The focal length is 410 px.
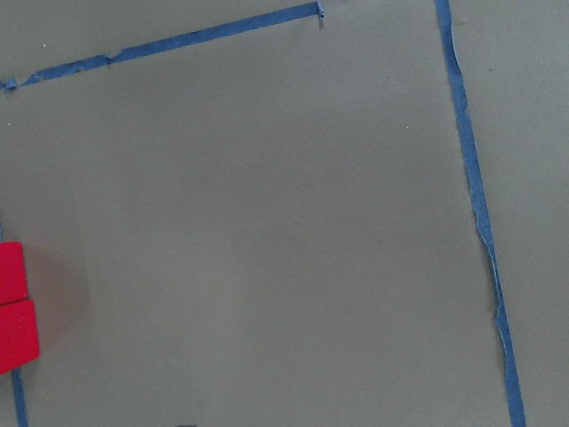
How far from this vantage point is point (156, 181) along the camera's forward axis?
0.34 m

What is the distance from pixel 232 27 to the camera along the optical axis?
1.091 ft

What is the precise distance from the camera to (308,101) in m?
0.32

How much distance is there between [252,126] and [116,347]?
21.4 cm

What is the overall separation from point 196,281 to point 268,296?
6.0cm

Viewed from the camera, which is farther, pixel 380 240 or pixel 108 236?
pixel 108 236

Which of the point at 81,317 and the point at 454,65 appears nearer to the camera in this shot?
the point at 454,65

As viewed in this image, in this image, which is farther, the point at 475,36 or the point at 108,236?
the point at 108,236

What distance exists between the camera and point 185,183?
336mm

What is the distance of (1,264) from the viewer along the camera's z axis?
1.084 feet

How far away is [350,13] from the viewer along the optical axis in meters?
0.32

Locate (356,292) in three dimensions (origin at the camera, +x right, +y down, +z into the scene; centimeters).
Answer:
(5.4, 6.1, 31.4)

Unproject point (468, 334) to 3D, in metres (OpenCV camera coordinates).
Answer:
(0.135, 0.090, 0.302)

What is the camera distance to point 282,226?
0.32m

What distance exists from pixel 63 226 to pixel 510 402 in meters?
0.38

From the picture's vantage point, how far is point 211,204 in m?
0.33

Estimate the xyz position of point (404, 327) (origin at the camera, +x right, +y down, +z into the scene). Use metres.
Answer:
(0.089, 0.087, 0.309)

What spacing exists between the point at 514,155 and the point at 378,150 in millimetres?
98

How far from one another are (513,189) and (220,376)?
26.6 cm

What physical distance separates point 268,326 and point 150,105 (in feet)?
0.67

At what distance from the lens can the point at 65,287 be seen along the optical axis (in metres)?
0.35
